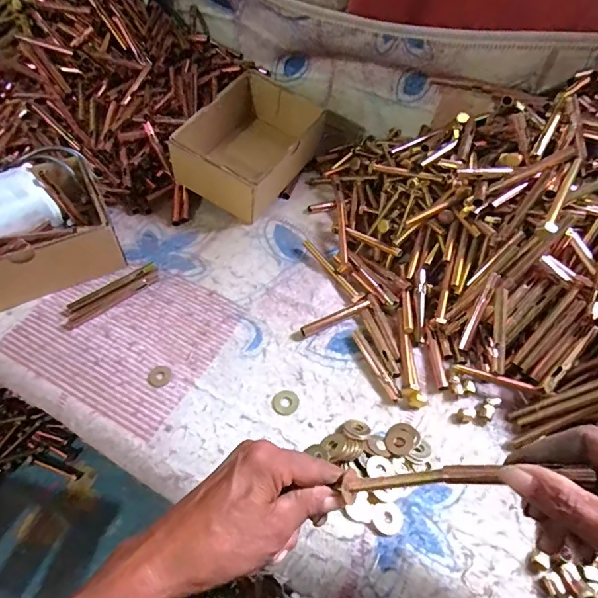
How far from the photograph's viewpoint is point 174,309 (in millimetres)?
469

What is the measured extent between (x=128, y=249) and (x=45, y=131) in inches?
9.40

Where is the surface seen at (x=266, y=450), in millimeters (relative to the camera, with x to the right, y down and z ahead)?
(-21, 98, 272)

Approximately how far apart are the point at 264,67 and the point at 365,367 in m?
0.587

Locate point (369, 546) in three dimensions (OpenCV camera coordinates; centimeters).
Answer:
(5.6, 19.5, 33.3)

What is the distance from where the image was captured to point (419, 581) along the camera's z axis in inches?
12.54

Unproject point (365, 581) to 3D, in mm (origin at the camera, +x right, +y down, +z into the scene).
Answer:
(50, 213, 318)

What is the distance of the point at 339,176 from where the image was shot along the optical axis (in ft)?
1.962

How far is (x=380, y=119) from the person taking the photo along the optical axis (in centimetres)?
69.5

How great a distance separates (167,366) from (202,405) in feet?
0.190

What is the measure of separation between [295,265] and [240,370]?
15.5 cm

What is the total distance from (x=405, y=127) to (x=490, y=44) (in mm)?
187

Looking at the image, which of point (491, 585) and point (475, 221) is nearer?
point (491, 585)

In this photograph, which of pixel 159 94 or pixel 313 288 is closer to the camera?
pixel 313 288

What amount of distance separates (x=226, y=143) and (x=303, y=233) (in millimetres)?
193

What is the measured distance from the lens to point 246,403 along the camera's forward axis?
40.9cm

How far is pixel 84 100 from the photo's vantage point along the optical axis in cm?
60.2

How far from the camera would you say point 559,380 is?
392 millimetres

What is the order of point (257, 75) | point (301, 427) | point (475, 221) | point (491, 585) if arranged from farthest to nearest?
point (257, 75), point (475, 221), point (301, 427), point (491, 585)

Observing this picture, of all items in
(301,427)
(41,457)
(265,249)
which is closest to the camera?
(301,427)

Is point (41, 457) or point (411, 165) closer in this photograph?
point (411, 165)

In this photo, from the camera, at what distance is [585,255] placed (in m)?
0.438

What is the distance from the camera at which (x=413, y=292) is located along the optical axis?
0.474 meters
